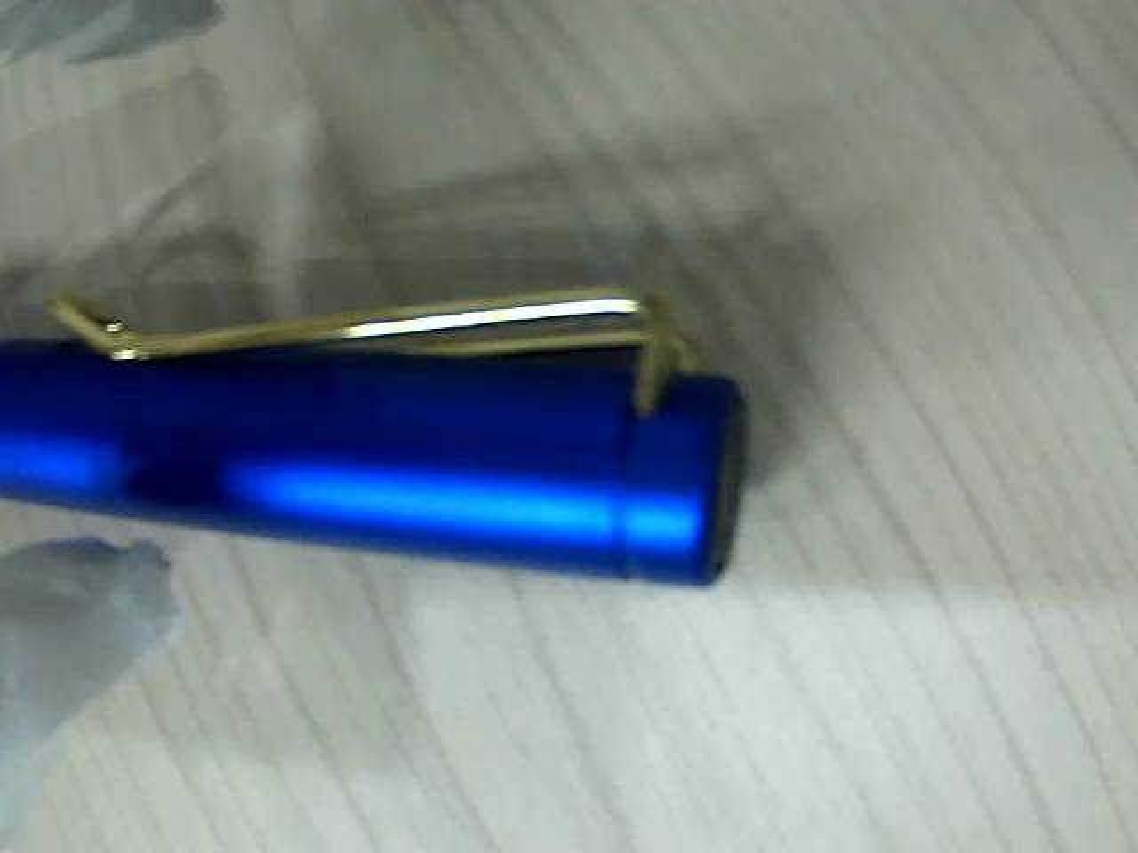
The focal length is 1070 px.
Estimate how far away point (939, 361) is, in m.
0.061
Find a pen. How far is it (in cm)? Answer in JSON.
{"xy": [408, 470], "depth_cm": 5.7}
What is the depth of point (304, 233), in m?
0.070
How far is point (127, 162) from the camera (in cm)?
7.6
